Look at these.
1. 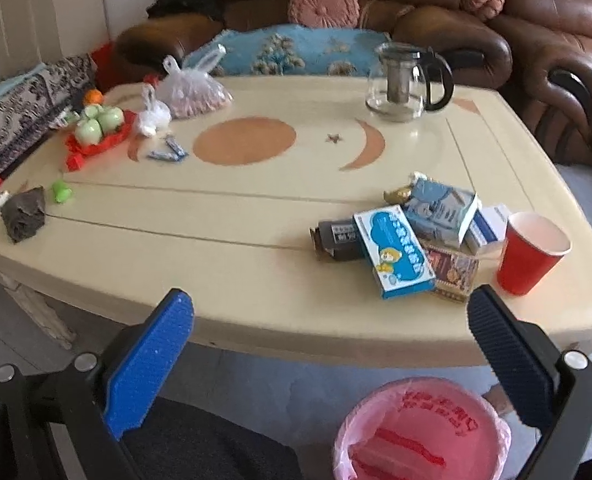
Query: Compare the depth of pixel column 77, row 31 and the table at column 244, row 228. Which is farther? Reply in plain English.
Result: Pixel column 77, row 31 lies farther out.
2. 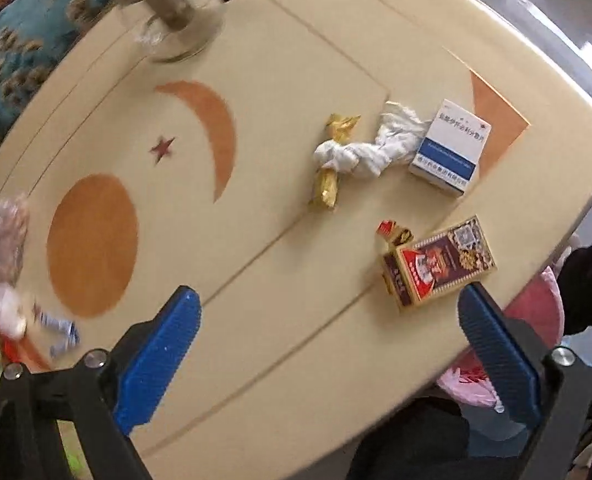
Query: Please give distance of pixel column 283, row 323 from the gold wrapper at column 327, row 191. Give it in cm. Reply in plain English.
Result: About 14.5 cm apart.
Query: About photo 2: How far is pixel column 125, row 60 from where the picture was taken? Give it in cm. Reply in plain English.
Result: 43.8 cm.
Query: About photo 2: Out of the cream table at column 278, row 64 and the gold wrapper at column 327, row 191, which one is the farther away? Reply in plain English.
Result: Probably the cream table.
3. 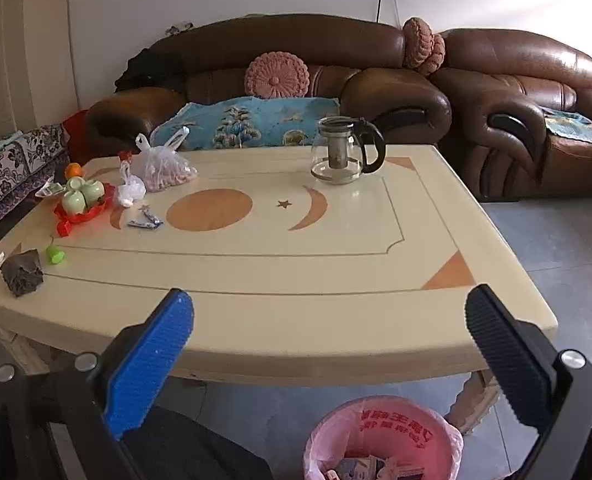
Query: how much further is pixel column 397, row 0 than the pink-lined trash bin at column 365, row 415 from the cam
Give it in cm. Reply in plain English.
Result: My estimate is 116.2 cm.
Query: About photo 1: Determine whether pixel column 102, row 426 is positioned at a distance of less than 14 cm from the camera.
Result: Yes.
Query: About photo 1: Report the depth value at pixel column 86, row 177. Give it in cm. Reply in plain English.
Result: It's about 60.2 cm away.
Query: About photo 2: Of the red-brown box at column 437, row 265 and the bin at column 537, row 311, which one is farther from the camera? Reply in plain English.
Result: That would be the bin.
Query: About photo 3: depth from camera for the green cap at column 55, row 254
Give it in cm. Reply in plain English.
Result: The green cap at column 55, row 254 sits about 61.7 cm away.
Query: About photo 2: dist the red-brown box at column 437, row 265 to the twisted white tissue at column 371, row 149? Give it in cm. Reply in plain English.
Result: The distance is about 12.9 cm.
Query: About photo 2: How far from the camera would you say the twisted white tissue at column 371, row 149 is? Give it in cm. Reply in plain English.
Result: Approximately 31.7 cm.
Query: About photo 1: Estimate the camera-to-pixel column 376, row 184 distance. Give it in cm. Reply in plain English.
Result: Looks like 52.3 cm.
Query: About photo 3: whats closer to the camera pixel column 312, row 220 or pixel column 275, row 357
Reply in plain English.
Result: Pixel column 275, row 357 is closer.
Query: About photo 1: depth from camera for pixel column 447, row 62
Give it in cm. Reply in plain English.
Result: It's about 109.0 cm away.
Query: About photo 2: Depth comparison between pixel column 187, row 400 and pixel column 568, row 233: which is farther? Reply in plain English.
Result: pixel column 187, row 400
